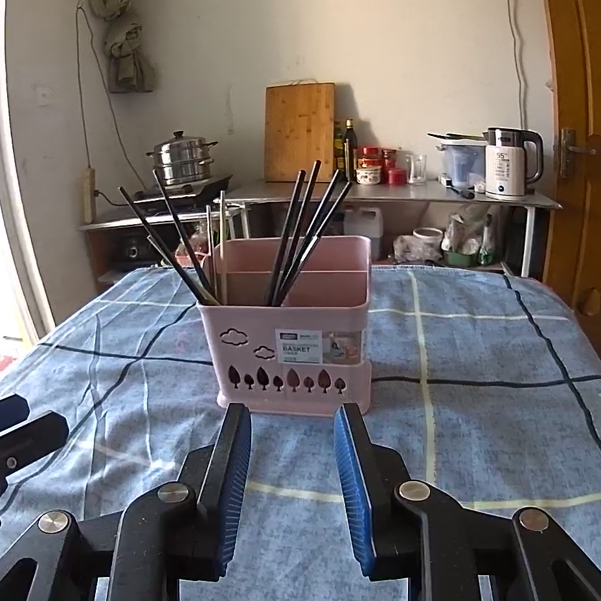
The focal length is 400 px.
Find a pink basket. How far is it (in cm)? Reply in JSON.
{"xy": [297, 359], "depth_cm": 34.1}
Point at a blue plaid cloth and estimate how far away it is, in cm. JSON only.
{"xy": [495, 400], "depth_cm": 33.9}
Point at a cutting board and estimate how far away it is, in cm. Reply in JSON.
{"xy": [300, 111], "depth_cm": 153.5}
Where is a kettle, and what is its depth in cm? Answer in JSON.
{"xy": [506, 146], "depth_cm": 106.1}
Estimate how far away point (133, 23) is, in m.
1.422
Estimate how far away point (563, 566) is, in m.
0.051
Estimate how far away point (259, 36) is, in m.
1.459
